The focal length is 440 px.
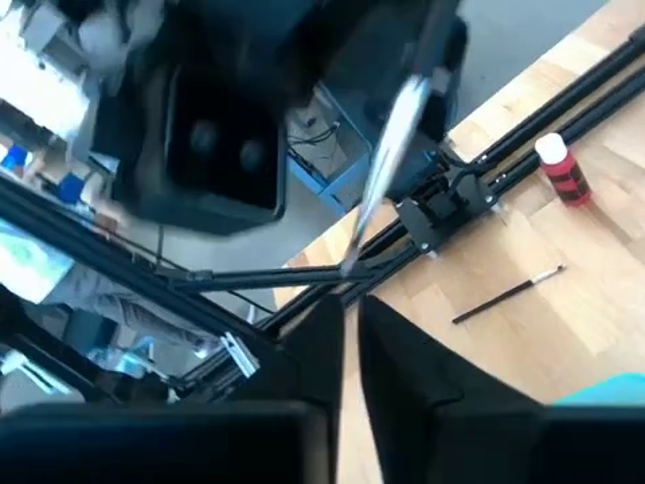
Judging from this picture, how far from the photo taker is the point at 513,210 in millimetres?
582

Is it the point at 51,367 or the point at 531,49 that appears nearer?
the point at 51,367

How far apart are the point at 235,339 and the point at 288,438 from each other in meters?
0.664

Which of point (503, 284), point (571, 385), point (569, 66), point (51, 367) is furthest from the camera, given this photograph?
point (51, 367)

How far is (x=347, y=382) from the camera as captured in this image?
0.609 m

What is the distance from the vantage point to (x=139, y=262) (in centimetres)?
56.9

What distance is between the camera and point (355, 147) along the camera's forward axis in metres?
2.167

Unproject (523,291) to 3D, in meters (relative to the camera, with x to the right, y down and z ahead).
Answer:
(0.234, 0.057, 0.514)

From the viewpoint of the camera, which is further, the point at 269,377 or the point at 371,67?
the point at 371,67

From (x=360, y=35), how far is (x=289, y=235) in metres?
2.316

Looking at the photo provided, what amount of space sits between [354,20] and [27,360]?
2.841 ft

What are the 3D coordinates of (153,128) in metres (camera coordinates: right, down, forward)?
(-0.052, -0.035, 0.132)

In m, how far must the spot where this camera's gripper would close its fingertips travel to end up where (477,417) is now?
0.057

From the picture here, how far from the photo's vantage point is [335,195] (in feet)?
6.723

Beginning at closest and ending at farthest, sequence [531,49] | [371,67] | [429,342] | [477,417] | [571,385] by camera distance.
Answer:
[477,417]
[429,342]
[371,67]
[571,385]
[531,49]

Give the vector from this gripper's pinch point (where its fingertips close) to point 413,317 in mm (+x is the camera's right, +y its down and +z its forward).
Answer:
(115, 85, 487)

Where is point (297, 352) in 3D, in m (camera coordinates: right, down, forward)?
(-0.004, 0.019, 0.073)

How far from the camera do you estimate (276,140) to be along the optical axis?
6.15 inches

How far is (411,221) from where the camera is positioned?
2.112 feet

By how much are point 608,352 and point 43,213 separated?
0.621 meters

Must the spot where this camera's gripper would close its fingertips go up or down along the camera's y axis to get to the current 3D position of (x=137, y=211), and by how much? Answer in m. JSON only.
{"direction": "up", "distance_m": 0.027}

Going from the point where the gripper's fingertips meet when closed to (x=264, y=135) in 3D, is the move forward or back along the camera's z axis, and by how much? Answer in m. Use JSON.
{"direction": "forward", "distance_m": 0.043}

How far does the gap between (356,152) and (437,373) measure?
211.1 centimetres

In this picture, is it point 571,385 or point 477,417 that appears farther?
point 571,385

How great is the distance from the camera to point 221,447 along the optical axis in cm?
3.4

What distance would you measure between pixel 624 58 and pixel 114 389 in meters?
0.905

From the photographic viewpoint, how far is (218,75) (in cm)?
14.2
